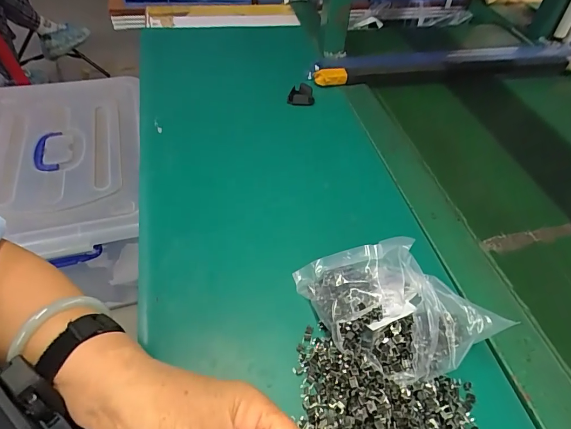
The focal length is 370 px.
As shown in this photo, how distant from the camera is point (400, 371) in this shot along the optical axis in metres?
0.30

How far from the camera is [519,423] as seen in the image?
11.95 inches

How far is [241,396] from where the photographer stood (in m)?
0.21

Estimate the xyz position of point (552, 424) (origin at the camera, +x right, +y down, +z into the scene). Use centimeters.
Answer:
(21.0, 16.5, 29.4)

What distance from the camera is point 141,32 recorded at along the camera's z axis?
0.73 meters

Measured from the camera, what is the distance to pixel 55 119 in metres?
1.06

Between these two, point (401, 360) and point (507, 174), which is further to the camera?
point (507, 174)

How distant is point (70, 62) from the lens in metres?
1.93

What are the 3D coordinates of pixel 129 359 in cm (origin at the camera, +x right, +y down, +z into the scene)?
(-9.3, 8.6, 22.3)

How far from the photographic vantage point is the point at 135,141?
1221 mm

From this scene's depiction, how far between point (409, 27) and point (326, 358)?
33.97 inches

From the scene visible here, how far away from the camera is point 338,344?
31.3cm

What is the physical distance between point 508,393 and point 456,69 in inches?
21.00

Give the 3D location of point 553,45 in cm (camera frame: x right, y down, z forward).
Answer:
(54.5, -34.4, 76.0)

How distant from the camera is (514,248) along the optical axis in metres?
0.43

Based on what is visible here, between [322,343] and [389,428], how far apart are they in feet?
0.26

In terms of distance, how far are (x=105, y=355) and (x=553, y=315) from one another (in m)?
0.41

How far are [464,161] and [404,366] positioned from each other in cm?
70.0

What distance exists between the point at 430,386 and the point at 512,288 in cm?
16.3

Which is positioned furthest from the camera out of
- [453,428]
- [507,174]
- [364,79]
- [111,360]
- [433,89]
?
[507,174]

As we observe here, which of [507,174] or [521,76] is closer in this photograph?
[521,76]

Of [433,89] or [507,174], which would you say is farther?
[507,174]

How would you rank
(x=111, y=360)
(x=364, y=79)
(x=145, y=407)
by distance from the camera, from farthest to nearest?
1. (x=364, y=79)
2. (x=111, y=360)
3. (x=145, y=407)
